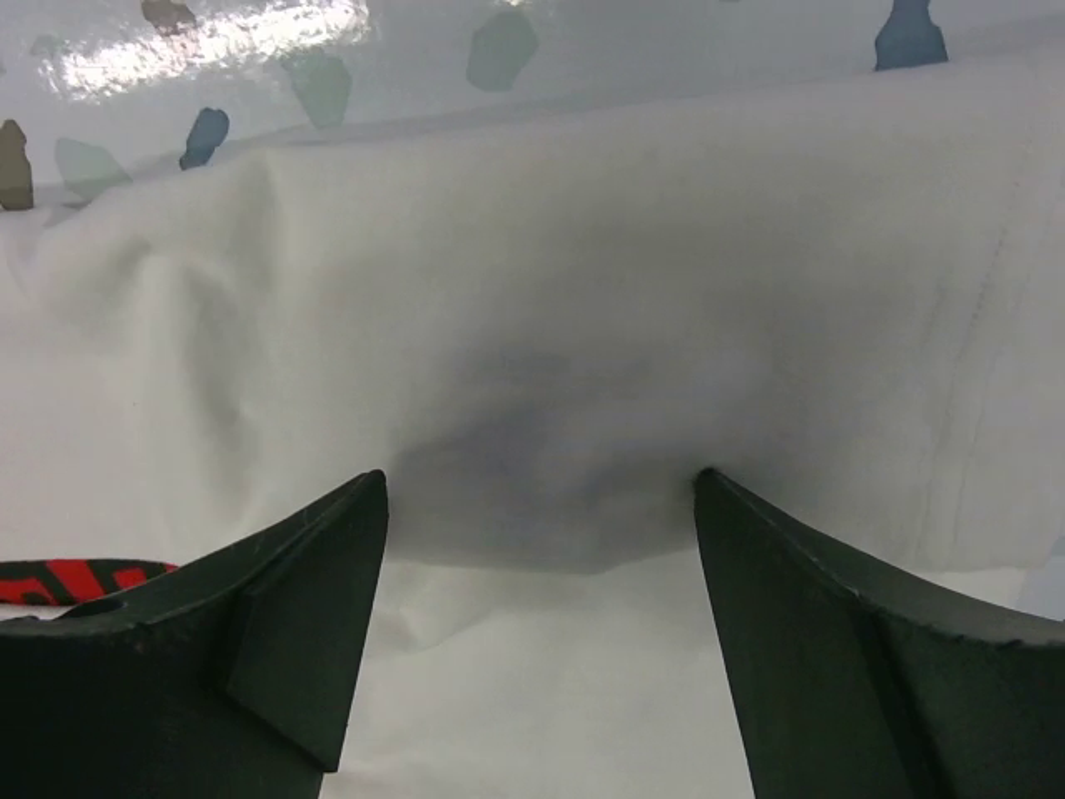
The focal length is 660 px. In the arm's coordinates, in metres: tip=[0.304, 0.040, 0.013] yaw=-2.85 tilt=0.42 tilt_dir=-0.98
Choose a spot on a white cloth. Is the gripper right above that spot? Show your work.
White cloth: pixel (796, 290)
Where the gripper would land: (543, 473)
Error right in the image: about 0.050 m
Error up in the image: about 0.047 m
Image right, in the arm's axes = (cos(yaw), sin(yaw)) = (cos(-2.85), sin(-2.85)) = (-0.958, -0.287)
Image up, in the arm's axes = (-sin(yaw), cos(yaw)) = (0.287, -0.958)
Move = error right * image right + error up * image up = 0.050 * (-0.958, -0.287) + 0.047 * (0.287, -0.958) = (-0.034, -0.059) m
Target = tip + move = (0.304, 0.040) + (-0.034, -0.059) = (0.270, -0.019) m
Length of the move = sqrt((-0.034)^2 + (-0.059)^2) = 0.068 m
Lined up (within 0.02 m)? 0.068 >= 0.02, so no
